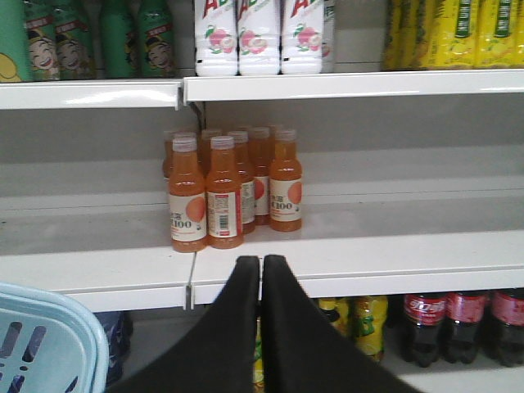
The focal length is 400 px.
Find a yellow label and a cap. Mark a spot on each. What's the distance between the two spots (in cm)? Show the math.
Yellow label: pixel (497, 18), depth ≈ 60.7 cm
Cap: pixel (219, 142), depth ≈ 68.7 cm
Difference across the image ≈ 46.0 cm
Depth difference = 68.7 − 60.7 = 8.0 cm
Total distance = √(difference across the image² + depth difference²) = √(46.0² + 8.0²) = 46.7 cm
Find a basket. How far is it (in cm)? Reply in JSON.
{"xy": [53, 341], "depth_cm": 29.6}
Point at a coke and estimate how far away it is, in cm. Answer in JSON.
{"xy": [424, 309], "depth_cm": 80.4}
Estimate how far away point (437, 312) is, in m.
0.804
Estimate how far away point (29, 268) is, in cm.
66.5
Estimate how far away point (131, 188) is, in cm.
91.2
